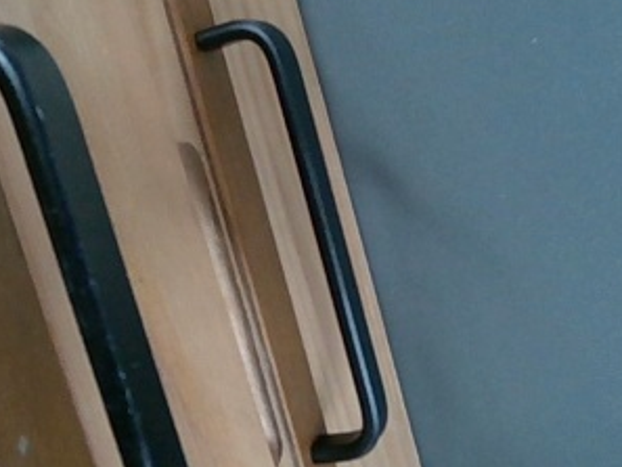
Say the depth of the spot at pixel <334, 246>. Give it in inches. Just the number. Answer: 11.5
Say the depth of the spot at pixel <304, 319>. Give it in inches. Just the number. Answer: 13.1
Say the depth of the spot at pixel <210, 380>. Give it in inches. Just the number. Answer: 10.1
Say the depth of the spot at pixel <457, 398>. Give it in inches. Just the number. Answer: 17.3
